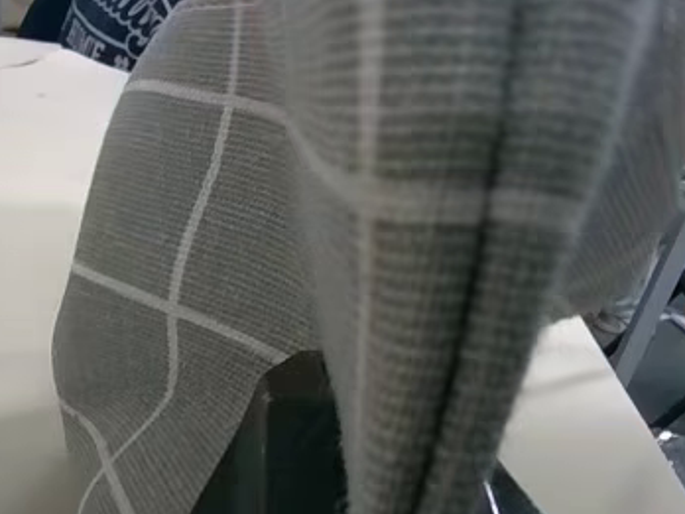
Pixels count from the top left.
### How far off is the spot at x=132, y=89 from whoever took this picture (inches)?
About 5.4 inches from the camera.

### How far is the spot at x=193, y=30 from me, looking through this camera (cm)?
Roughly 12.5 centimetres.

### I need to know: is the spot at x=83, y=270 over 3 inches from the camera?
yes

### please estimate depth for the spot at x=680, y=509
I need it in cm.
24.2 centimetres or so.

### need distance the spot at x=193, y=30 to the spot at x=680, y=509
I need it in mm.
I get 208 millimetres.

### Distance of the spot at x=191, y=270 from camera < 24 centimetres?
yes

